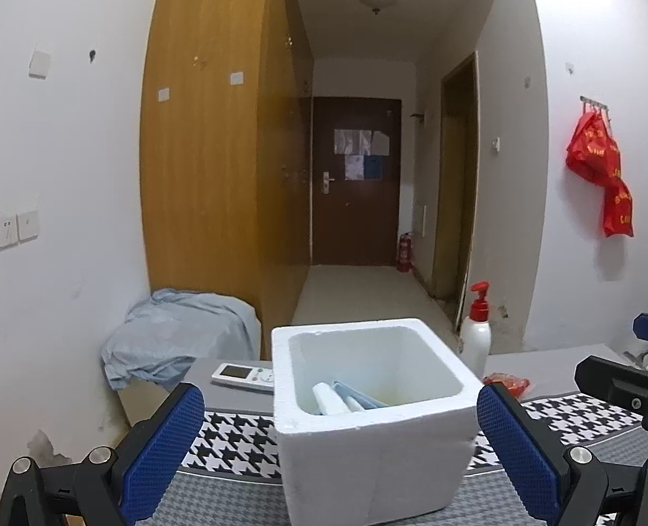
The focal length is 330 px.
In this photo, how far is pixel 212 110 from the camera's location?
4.172 ft

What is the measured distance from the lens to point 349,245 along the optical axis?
3986 millimetres

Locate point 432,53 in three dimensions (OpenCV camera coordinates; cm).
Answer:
(104.7, -212.4, 267.8)

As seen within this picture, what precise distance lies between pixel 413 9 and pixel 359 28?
0.651 m

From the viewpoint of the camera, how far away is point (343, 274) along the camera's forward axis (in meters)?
3.712

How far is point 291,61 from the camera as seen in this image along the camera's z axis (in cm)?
198.1

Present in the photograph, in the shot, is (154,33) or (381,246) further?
(381,246)

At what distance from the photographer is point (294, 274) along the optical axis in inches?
100.76

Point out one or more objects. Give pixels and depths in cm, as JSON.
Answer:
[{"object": "table", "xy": [230, 521], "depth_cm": 25.8}, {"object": "white foam box", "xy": [370, 424], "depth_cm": 21.2}]

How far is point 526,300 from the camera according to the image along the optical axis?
1.366 metres

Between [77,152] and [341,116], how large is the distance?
3.193 metres

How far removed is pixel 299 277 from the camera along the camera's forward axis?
2899 millimetres

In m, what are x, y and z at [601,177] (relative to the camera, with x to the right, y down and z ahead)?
(1.243, -0.421, 1.062)

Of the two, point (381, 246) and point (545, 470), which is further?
point (381, 246)

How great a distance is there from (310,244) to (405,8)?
9.238 ft

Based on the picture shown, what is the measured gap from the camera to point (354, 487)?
221 mm

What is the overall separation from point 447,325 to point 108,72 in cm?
265.7

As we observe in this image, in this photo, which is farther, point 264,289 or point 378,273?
point 378,273
